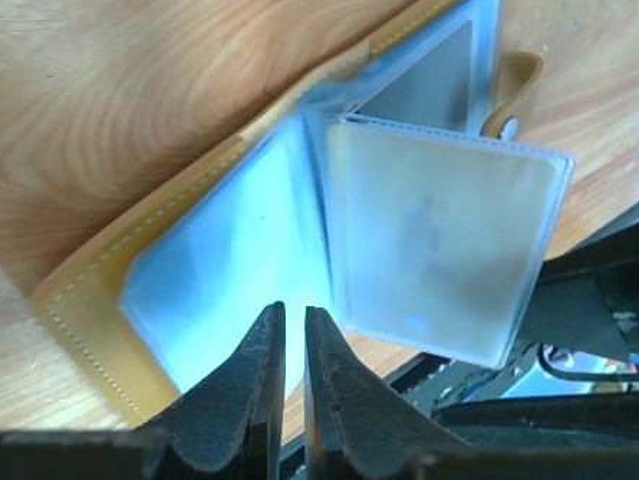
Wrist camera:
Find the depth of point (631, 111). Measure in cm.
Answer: 35.1
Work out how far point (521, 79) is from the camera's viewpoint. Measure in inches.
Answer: 8.1
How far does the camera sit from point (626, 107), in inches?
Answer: 13.5
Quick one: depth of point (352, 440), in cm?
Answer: 7.4
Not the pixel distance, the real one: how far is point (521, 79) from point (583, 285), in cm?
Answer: 7.1
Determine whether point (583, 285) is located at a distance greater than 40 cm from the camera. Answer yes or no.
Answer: no
